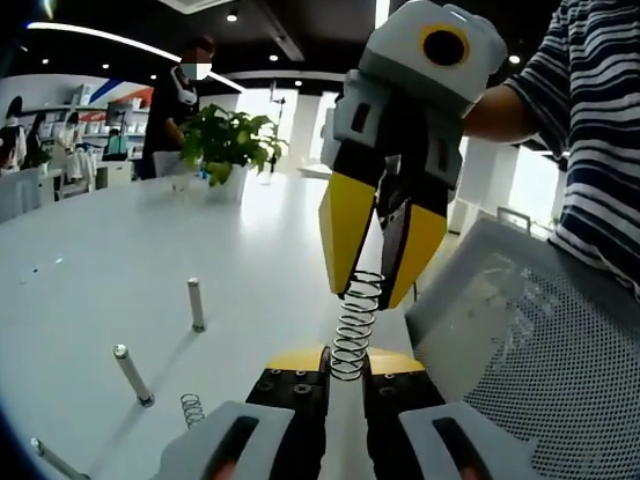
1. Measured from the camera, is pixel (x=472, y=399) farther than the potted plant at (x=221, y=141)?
No
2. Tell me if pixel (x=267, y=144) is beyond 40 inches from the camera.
No
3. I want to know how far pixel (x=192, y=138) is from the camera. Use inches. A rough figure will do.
Around 27 inches.
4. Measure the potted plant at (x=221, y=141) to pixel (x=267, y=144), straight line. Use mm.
Estimated: 157 millimetres.
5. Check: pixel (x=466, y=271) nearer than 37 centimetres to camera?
Yes
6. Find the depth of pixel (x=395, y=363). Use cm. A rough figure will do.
It's roughly 9 centimetres from the lens.
